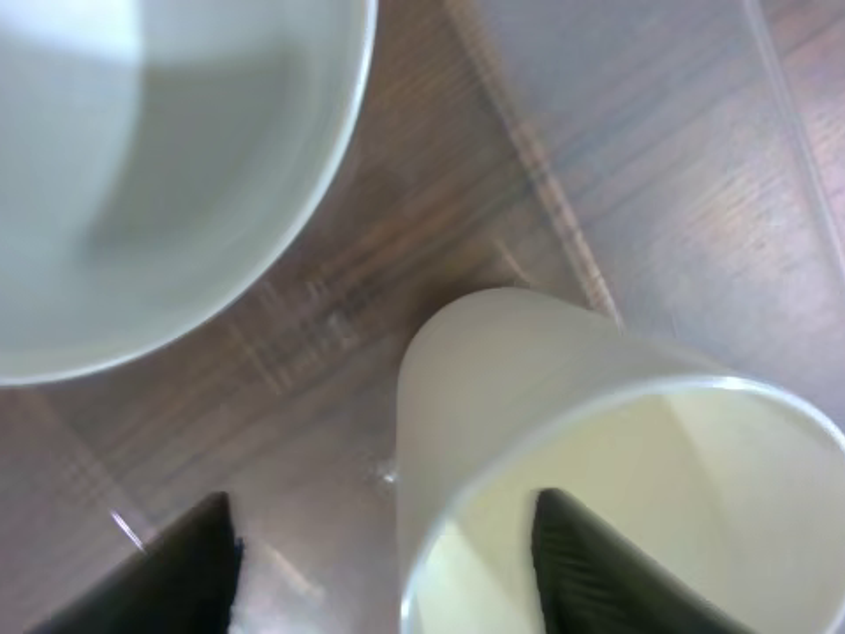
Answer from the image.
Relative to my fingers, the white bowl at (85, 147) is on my left.
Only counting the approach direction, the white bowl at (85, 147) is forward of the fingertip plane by 5.9 centimeters.
